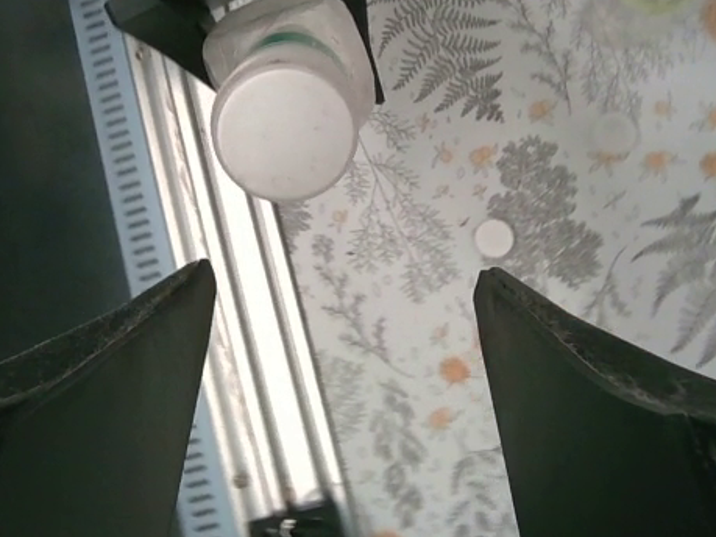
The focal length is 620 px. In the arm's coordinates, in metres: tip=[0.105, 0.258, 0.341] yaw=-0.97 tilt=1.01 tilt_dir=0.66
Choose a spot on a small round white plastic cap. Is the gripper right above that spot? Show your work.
Small round white plastic cap: pixel (281, 122)
Going straight down, the gripper lands at: (388, 282)
Gap right in the picture ≈ -0.017 m
Gap up in the picture ≈ 0.039 m
Picture right, in the arm's axes = (cos(yaw), sin(yaw)) = (cos(-0.97), sin(-0.97)) = (0.565, -0.825)
Picture up, in the arm's axes = (-sin(yaw), cos(yaw)) = (0.825, 0.565)
Move = gap right * picture right + gap up * picture up = -0.017 * (0.565, -0.825) + 0.039 * (0.825, 0.565) = (0.023, 0.036) m
Goal = tip + move = (0.105, 0.258) + (0.023, 0.036) = (0.128, 0.294) m
Distance to move = sqrt(0.023^2 + 0.036^2) = 0.043 m
Lined up (within 0.02 m)? 0.043 >= 0.02, so no
